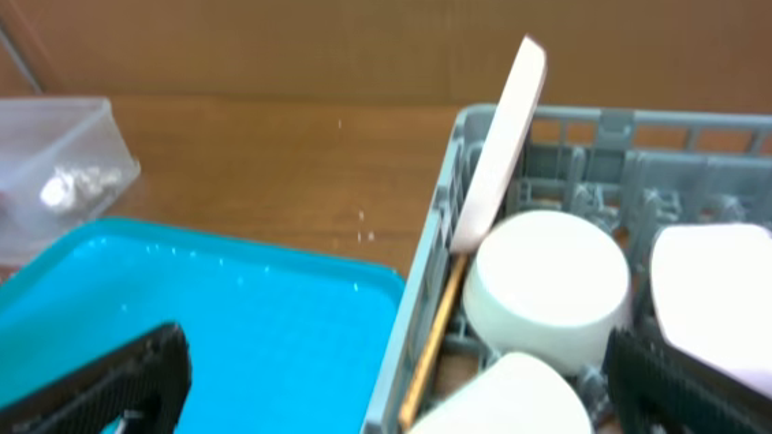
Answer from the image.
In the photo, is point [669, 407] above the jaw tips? No.
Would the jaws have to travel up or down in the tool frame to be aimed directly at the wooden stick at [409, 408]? It's down in the gripper's frame.
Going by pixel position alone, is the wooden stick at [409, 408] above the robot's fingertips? No.
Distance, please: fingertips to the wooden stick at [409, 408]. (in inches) That's about 6.9 inches.
